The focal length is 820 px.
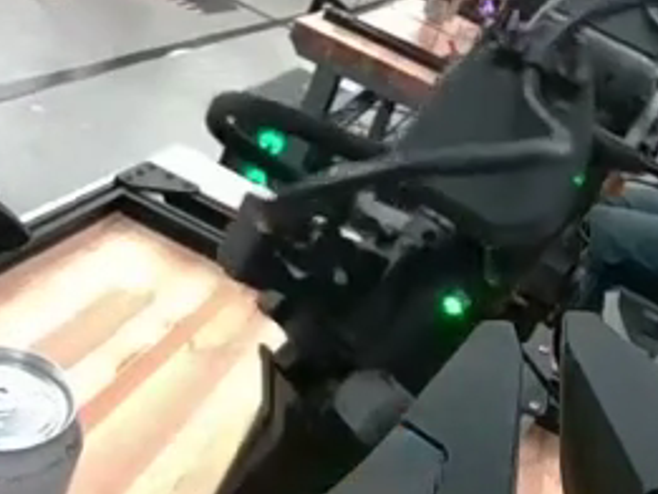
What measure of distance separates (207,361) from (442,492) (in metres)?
0.60

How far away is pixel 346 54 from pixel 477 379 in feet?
5.67

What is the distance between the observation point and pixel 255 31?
15.239 feet

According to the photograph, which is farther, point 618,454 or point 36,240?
point 36,240

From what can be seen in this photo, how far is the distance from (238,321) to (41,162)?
83.94 inches

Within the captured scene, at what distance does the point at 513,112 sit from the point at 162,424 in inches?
14.96

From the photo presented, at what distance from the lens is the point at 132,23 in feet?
13.30

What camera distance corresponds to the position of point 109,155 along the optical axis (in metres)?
2.83

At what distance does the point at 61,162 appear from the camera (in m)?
2.70

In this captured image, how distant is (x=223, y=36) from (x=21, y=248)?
3.95 meters

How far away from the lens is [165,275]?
72.7cm

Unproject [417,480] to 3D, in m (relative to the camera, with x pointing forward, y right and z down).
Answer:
(0.065, 0.007, 0.018)

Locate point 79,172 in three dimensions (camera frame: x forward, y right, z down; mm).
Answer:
(2668, -765, -234)

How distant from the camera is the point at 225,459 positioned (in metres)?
0.56

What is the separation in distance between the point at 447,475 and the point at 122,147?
297.1 centimetres

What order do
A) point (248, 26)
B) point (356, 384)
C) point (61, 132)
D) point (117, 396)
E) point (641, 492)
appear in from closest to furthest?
point (641, 492) → point (356, 384) → point (117, 396) → point (61, 132) → point (248, 26)

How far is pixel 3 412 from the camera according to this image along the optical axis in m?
0.31

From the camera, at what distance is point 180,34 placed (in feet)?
13.85

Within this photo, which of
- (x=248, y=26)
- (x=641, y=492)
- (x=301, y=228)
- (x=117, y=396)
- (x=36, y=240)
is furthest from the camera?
(x=248, y=26)

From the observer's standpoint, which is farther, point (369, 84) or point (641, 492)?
point (369, 84)

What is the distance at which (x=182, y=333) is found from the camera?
0.67m

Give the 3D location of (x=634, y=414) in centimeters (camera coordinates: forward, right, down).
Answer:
(7.3, 2.8, 1.6)
